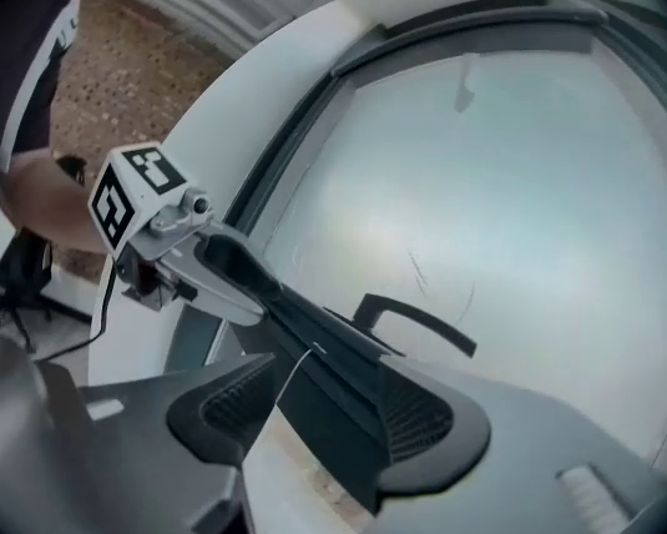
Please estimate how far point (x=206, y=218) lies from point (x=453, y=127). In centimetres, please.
~39.0 cm
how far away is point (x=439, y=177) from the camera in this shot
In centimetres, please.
~23.5 cm
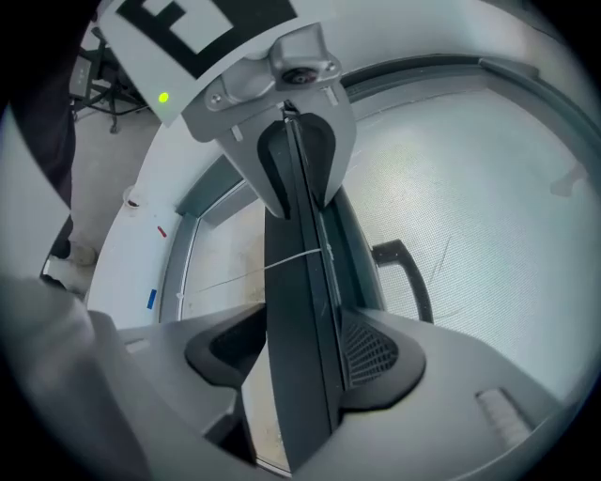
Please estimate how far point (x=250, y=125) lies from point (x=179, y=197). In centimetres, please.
~81.7 cm
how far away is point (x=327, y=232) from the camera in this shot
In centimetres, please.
~11.8 cm
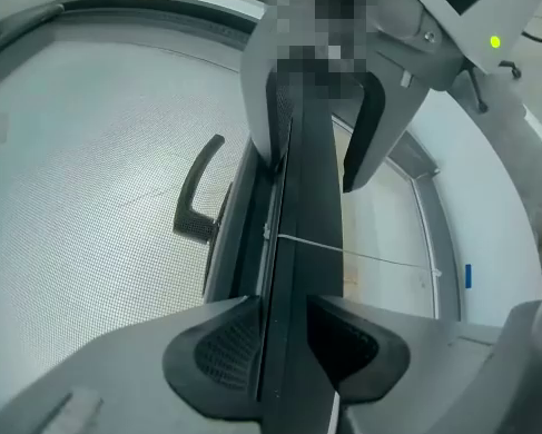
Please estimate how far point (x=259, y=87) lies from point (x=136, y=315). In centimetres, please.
~23.5 cm
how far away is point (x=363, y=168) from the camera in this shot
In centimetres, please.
~12.0 cm
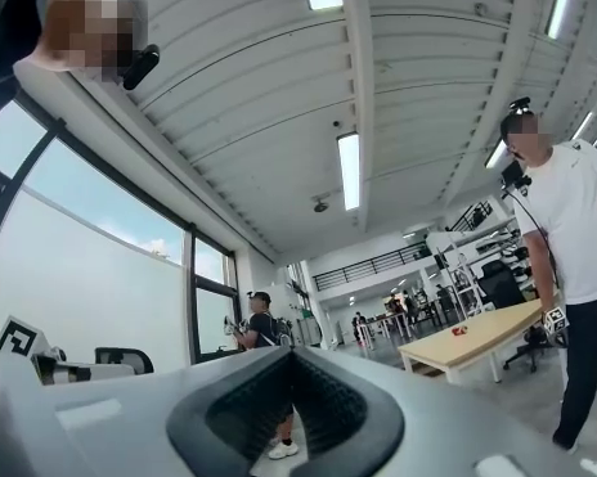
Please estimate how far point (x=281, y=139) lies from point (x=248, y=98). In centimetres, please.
~51.3 cm
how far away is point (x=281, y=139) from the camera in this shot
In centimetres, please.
~181.6 cm
